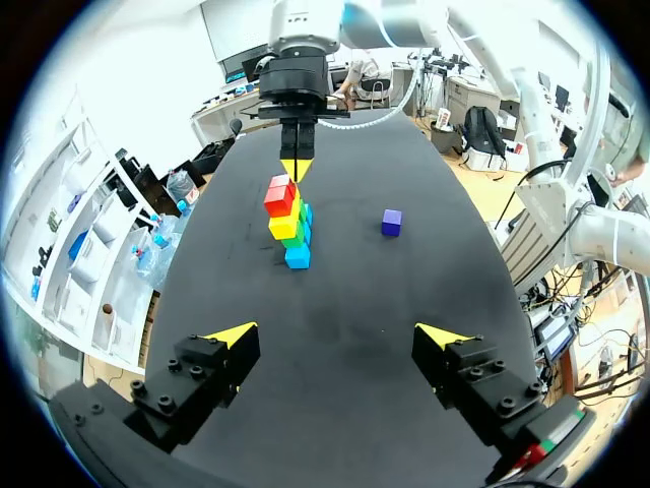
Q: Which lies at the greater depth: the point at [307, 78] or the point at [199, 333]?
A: The point at [199, 333] is the more distant one.
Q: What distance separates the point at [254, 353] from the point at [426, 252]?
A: Estimated: 30.0 cm.
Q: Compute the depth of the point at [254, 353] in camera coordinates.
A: About 9.6 cm from the camera.
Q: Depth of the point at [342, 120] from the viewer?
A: 67.6 cm, roughly.
